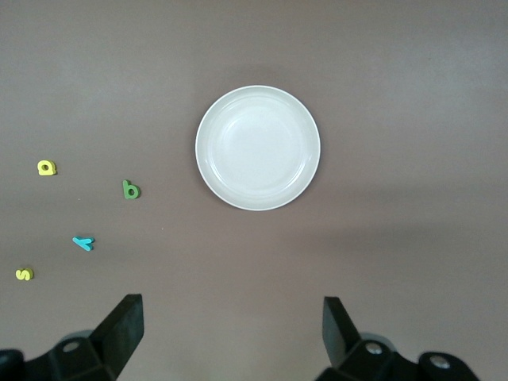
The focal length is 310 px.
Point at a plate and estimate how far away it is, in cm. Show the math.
Position in the image: (258, 147)
Edge pixels: (195, 148), (320, 148)
Span in pixels = 320 - 195 = 125 px
Real span ~ 19.8 cm
Depth = focal length * real span / span in pixels = 310 * 19.8 / 125 = 49.1 cm
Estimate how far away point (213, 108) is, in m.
0.475
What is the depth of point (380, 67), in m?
0.483
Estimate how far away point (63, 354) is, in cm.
10.1
